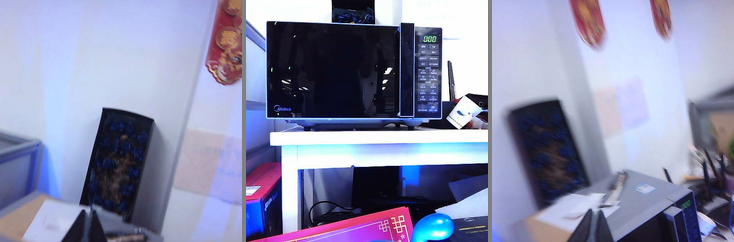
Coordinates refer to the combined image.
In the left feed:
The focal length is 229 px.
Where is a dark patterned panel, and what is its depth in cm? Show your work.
Pixel: (121, 162)
Opposite edges: (105, 209), (129, 112)
Apparent size = √((129 − 105)² + (209 − 112)²) = 100 px
Real size ≈ 39.4 cm
Depth = focal length × real size / apparent size = 229 × 39.4 / 100 = 90.2 cm
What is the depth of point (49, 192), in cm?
111.4
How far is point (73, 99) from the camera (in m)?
1.058
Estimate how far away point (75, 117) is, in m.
1.060
